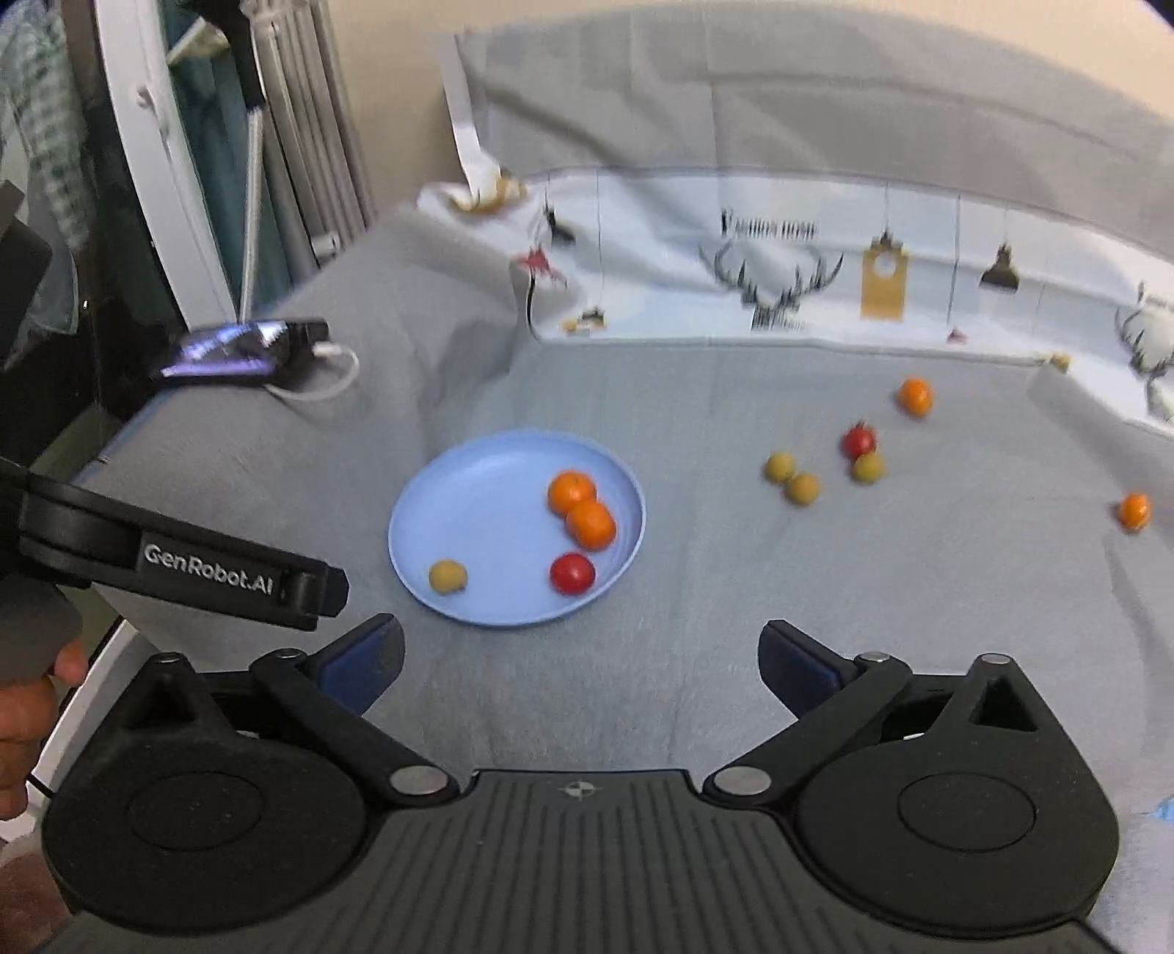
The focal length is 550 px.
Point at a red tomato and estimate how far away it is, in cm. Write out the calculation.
Position in the image: (571, 573)
Edge pixels: (555, 591), (588, 559)
Span in pixels = sqrt((588 - 555)^2 + (591 - 559)^2) = 46 px
Actual span: about 3.1 cm
Depth = focal length * actual span / span in pixels = 550 * 3.1 / 46 = 37.1 cm
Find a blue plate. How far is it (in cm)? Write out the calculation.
Position in the image: (470, 500)
Edge pixels: (390, 561), (643, 496)
Span in pixels = sqrt((643 - 390)^2 + (561 - 496)^2) = 261 px
Actual span: about 19.6 cm
Depth = focal length * actual span / span in pixels = 550 * 19.6 / 261 = 41.3 cm
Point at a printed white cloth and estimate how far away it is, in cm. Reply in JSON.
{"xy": [808, 272], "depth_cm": 61.7}
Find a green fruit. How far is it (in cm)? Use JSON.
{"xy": [448, 577], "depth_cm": 37.9}
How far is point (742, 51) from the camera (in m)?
0.486
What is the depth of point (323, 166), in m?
0.793
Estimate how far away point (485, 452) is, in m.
0.474
